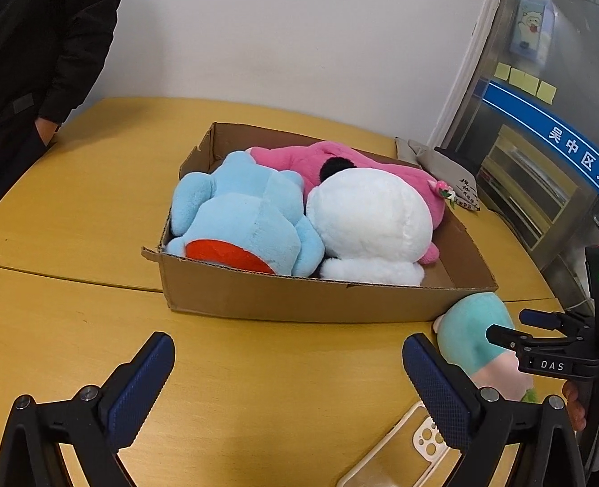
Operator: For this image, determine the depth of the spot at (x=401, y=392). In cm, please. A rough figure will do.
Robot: 27 centimetres from the camera.
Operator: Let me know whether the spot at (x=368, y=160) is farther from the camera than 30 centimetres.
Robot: yes
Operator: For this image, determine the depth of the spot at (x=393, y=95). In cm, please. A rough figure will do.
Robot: It's roughly 91 centimetres from the lens.
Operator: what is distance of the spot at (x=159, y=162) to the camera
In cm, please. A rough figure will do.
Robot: Looks like 47 centimetres.
